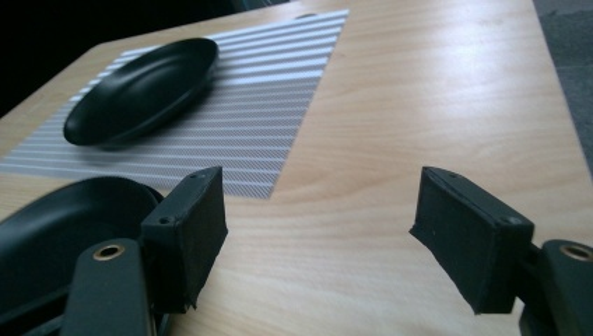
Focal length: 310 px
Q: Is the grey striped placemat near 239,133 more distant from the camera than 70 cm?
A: No
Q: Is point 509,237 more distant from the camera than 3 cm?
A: Yes
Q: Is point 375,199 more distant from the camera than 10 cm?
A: Yes
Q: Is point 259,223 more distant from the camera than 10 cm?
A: Yes
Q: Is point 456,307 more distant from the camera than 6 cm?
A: Yes
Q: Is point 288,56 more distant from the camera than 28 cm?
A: Yes
